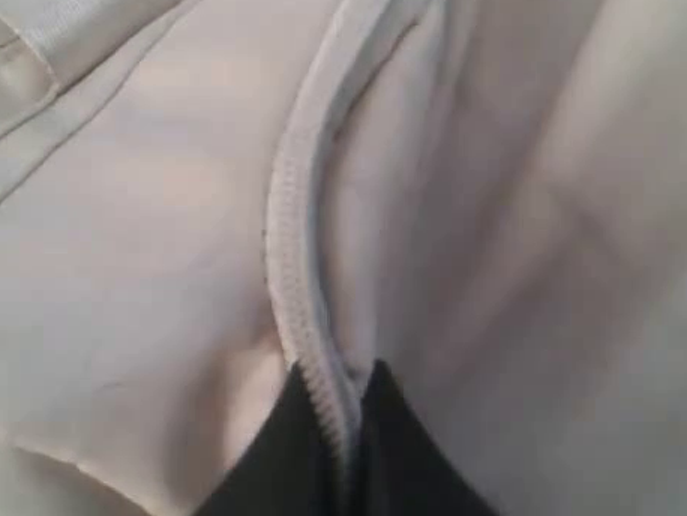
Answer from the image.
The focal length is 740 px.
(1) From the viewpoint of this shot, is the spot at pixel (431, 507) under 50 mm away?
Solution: No.
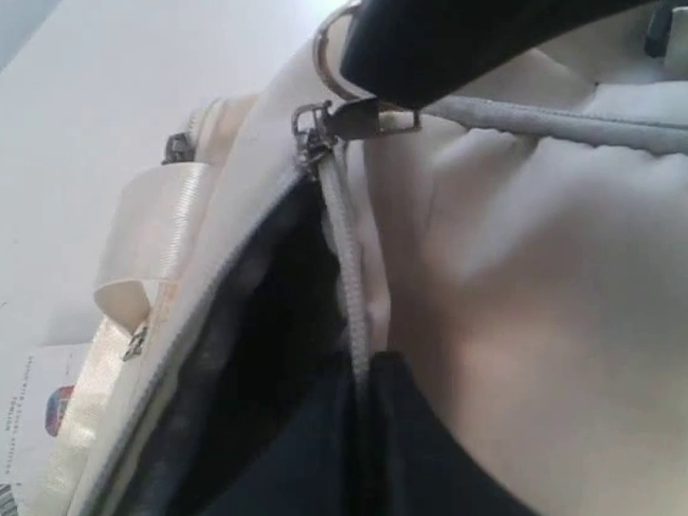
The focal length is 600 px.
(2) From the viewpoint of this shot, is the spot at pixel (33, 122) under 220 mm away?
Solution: No.
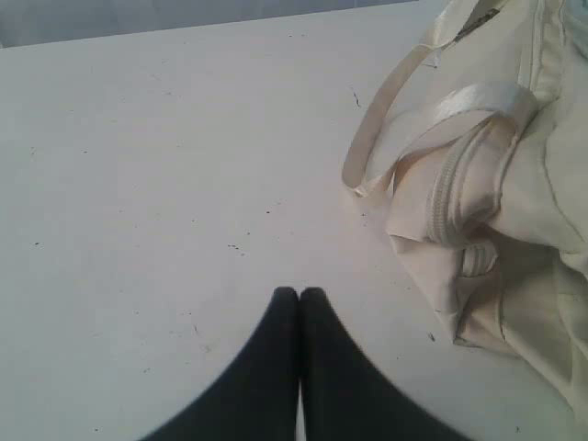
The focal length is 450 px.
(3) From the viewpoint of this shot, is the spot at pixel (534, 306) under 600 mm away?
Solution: Yes.
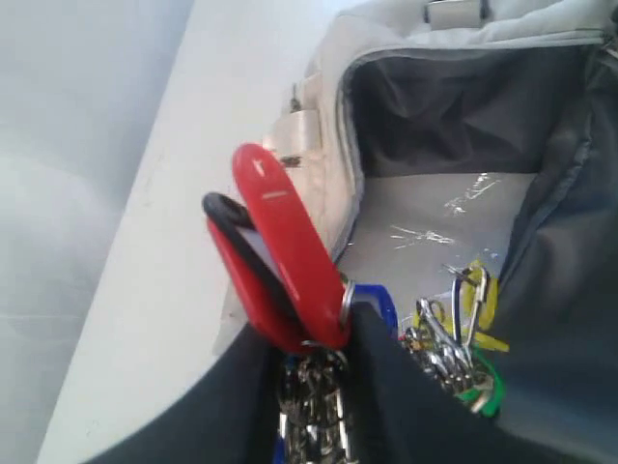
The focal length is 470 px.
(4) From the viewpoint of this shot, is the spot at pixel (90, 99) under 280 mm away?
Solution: No.
